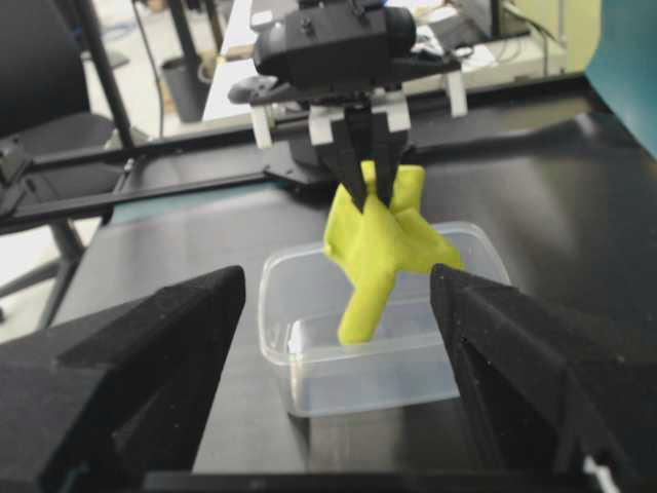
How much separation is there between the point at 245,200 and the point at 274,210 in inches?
1.65

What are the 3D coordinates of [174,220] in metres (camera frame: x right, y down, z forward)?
(-0.166, -0.039, 0.737)

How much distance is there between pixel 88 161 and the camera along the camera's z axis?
908mm

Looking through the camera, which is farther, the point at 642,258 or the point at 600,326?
the point at 642,258

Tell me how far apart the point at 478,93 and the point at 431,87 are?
87 mm

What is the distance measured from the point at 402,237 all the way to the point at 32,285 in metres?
1.675

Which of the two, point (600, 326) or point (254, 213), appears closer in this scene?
point (600, 326)

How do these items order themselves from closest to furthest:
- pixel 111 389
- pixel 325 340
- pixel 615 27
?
pixel 111 389 < pixel 325 340 < pixel 615 27

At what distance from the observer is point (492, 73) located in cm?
113.7

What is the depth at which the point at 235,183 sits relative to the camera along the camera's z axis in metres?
0.784

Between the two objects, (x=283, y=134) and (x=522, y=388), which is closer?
(x=522, y=388)

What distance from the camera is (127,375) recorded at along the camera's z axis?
91 millimetres

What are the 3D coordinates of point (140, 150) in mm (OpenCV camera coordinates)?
(-247, -141, 892)

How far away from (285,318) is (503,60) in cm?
78.0

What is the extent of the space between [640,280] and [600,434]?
53.8cm

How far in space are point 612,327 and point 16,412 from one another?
0.082 m

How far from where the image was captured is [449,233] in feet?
1.817

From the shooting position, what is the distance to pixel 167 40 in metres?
3.687

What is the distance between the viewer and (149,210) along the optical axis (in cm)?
77.3

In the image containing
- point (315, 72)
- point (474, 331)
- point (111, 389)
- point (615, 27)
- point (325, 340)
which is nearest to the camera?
point (111, 389)

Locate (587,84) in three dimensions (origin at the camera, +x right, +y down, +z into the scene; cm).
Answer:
(34.4, -22.4, 87.2)

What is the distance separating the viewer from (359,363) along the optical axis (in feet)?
1.501

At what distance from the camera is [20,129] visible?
5.015 ft
